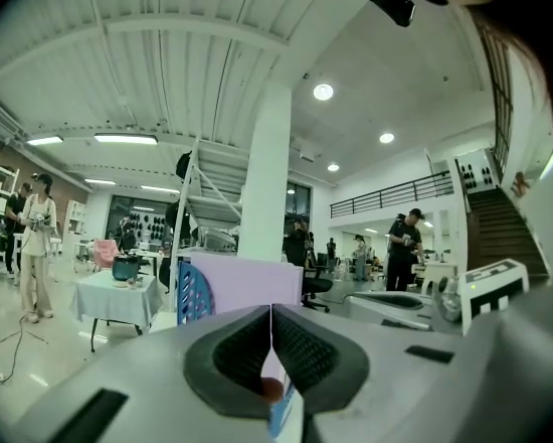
Measured from the camera, the folder near (x=245, y=282) is 0.21 m away.
The camera is separated from the spot at (x=285, y=98) by 1.21 m.
The distance from the camera to the spot at (x=150, y=210) minus the distance to the spot at (x=134, y=170) comes out to 0.64 m.
Judging by eye, the spot at (x=330, y=211) is 7.87 m from the camera.
The distance from the camera to the spot at (x=378, y=241) is 6.18 m.
Seen from the camera, the spot at (x=335, y=166) lies at a depth of 6.95 m.
In camera coordinates, the spot at (x=183, y=232) has a depth of 1.23 m.
